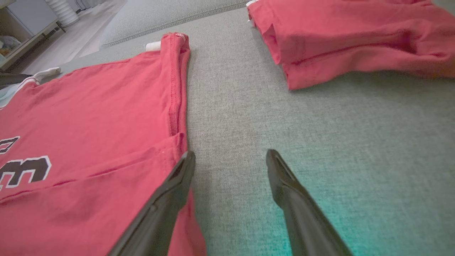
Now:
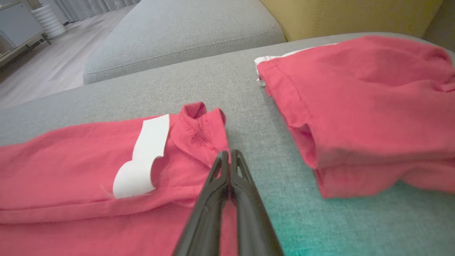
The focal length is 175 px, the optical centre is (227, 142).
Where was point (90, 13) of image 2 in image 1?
[100, 0]
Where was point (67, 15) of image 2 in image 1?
[79, 3]
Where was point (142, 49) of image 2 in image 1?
[150, 19]
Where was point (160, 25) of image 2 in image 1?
out of view
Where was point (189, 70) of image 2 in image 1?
[191, 24]
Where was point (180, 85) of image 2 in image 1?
hidden
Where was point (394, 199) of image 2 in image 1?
[349, 90]
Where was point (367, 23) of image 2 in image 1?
out of view
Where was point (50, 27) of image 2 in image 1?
[64, 15]
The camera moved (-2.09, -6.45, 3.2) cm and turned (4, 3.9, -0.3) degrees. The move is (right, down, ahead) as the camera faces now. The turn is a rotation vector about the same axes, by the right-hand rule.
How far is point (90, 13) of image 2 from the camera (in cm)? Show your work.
Match in image 1: (100, 0)
Lens distortion: too large to triangulate
Depth by eye ≈ 273.0 cm
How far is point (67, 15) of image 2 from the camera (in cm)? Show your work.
Match in image 1: (79, 3)
Lens distortion: too large to triangulate
Depth by eye ≈ 269.7 cm
